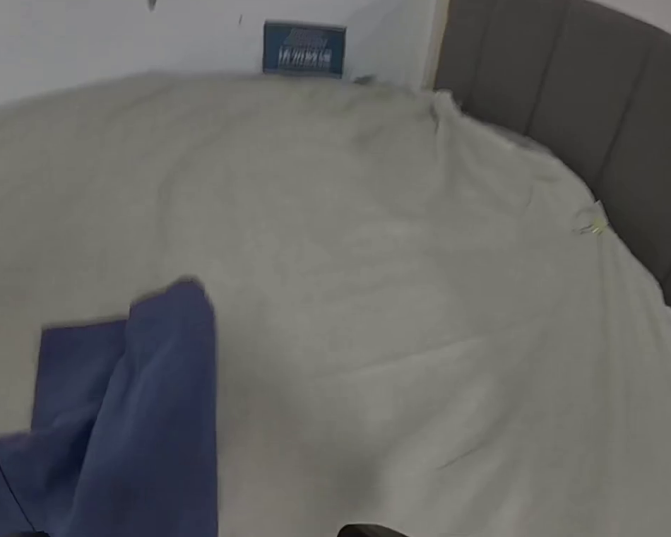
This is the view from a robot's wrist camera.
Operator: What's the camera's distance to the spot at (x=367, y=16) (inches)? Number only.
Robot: 32
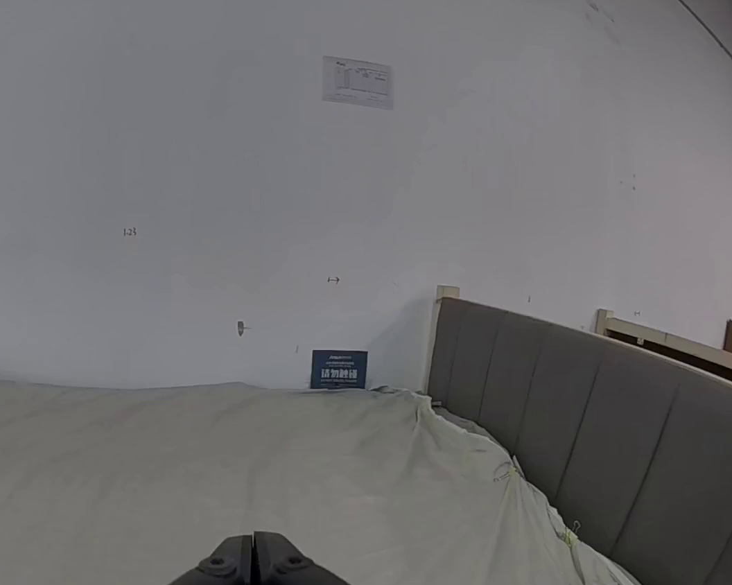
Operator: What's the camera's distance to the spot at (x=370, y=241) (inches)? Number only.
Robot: 48
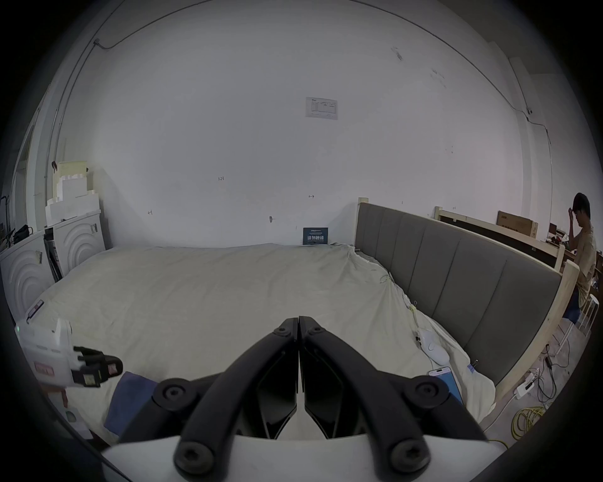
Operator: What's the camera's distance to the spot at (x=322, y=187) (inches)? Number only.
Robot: 46
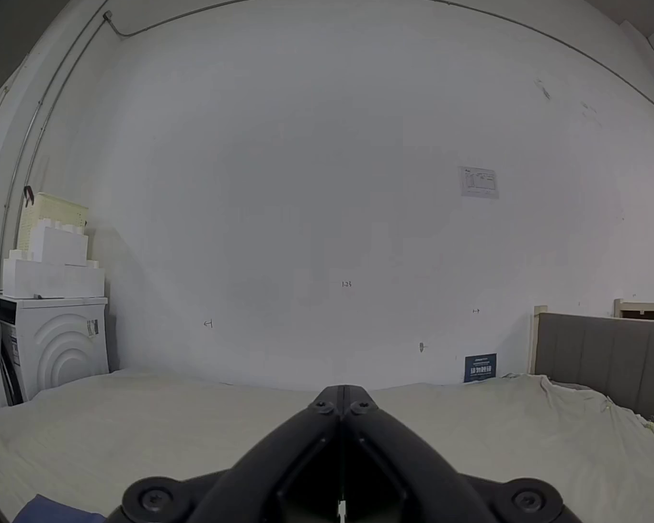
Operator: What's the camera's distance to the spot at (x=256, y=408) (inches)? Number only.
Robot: 34
